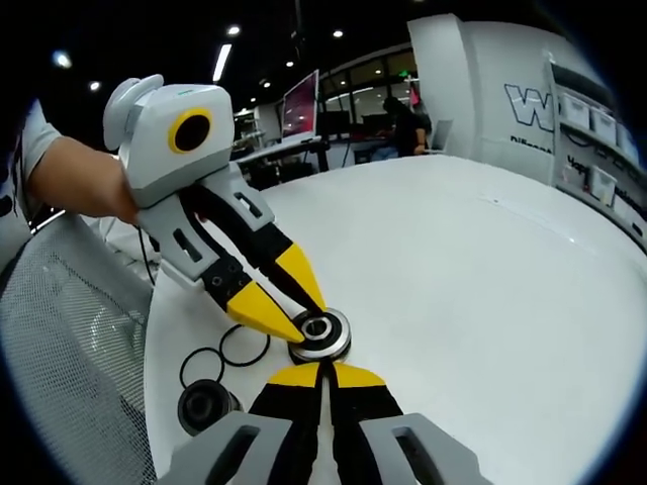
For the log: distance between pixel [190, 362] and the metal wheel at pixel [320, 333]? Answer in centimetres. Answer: 11.4cm
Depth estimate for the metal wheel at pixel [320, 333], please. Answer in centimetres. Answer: That's 12.9cm.
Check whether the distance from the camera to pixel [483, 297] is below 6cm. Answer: No.
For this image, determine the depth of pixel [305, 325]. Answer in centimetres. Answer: It's about 13.4cm away.
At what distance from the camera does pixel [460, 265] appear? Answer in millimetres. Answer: The camera is 190mm from pixel [460, 265].
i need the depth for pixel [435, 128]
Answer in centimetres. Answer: Looks like 153.7cm.
